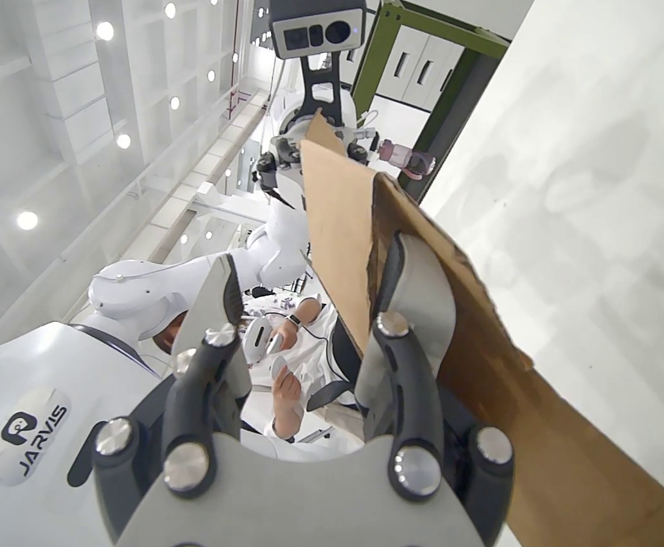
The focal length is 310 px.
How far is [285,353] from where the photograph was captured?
1.02m

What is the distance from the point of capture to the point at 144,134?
179.41 inches

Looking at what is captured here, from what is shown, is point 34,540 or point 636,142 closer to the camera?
point 636,142

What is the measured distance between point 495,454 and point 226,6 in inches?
286.88

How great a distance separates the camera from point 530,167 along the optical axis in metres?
0.32

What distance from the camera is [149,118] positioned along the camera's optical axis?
4534mm

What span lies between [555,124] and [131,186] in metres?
5.57

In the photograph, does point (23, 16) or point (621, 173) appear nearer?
point (621, 173)

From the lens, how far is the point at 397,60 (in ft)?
4.05

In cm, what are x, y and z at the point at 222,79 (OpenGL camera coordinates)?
(-225.2, 399.3, -580.5)

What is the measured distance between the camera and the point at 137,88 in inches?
160.69

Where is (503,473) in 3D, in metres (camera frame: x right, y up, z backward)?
(0.036, -0.042, -0.066)

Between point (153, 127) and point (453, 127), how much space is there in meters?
5.37

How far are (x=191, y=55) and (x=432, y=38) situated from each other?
5.40m

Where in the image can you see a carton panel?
[336, 240]

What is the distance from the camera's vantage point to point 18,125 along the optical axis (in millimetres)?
3100

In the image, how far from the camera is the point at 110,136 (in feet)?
13.40
